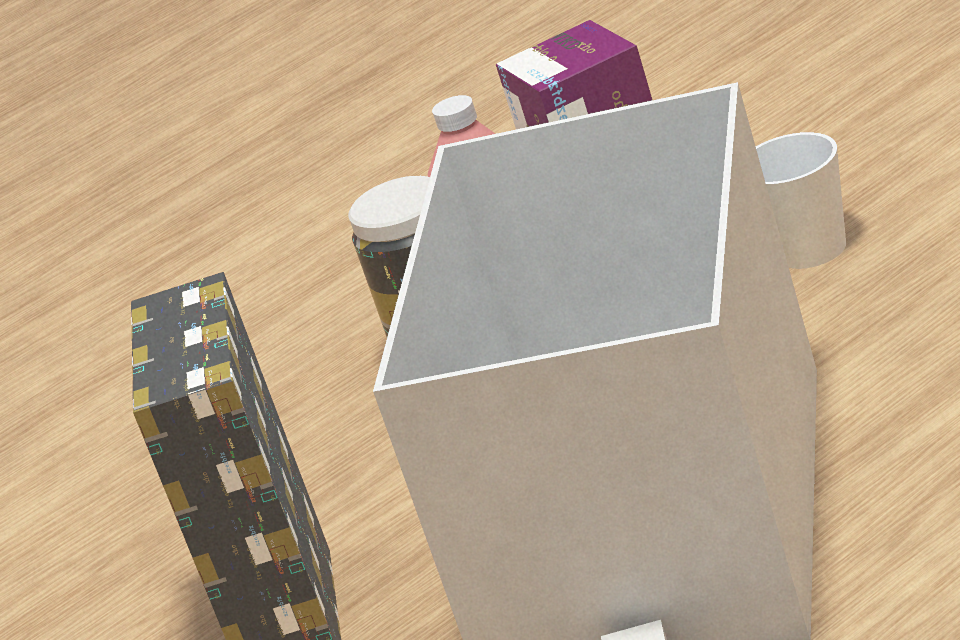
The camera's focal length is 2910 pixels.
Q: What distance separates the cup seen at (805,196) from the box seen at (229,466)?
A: about 0.52 metres
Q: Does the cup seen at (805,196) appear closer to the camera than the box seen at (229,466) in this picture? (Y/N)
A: N
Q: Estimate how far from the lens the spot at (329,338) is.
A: about 2.19 metres
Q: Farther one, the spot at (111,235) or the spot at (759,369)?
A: the spot at (111,235)
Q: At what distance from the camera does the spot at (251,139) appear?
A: about 2.55 metres
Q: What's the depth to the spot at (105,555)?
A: about 2.01 metres
